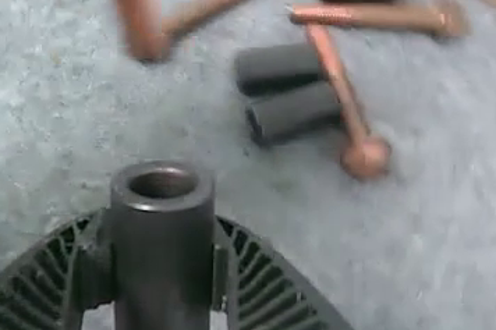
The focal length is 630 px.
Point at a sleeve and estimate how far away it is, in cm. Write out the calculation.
Position in the image: (160, 300)
Opposite edges: (112, 264), (213, 268)
Apparent span = √((213 - 112)² + (268 - 264)²) = 101 px
Actual span ≈ 1.9 cm
Depth = focal length × actual span / apparent span = 630 × 1.9 / 101 = 11.9 cm
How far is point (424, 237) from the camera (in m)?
0.238
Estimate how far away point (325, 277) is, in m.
0.230
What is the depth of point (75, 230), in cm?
12.4
